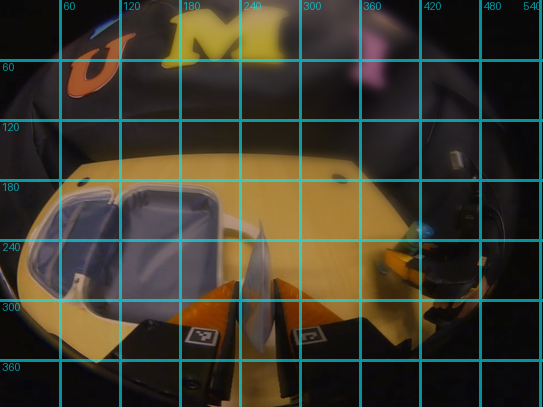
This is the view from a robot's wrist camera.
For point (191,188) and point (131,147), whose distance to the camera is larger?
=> point (131,147)
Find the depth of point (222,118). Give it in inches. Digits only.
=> 18.5
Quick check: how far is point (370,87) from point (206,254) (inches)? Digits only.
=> 28.8
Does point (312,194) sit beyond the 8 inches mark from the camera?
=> Yes
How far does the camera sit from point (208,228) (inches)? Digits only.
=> 12.4
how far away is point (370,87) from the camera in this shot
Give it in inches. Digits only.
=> 16.8
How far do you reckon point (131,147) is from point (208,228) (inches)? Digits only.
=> 18.5
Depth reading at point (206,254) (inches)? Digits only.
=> 10.9
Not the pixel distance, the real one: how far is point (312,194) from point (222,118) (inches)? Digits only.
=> 14.2
